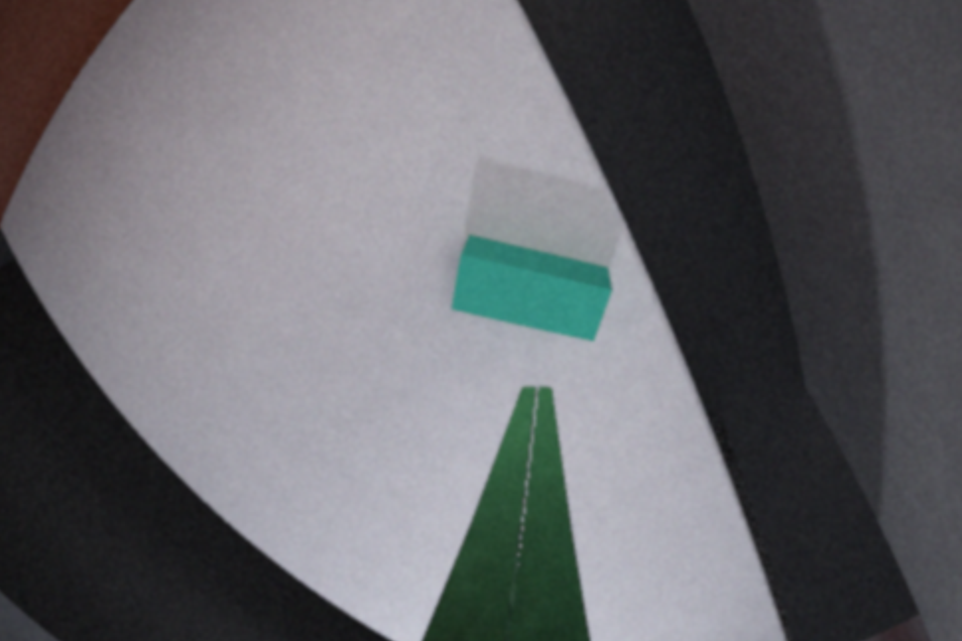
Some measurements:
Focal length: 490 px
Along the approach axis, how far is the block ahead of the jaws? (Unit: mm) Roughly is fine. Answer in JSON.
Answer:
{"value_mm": 102}
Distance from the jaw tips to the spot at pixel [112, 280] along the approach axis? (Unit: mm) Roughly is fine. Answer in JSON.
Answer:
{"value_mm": 119}
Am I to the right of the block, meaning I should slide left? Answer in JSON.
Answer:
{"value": true}
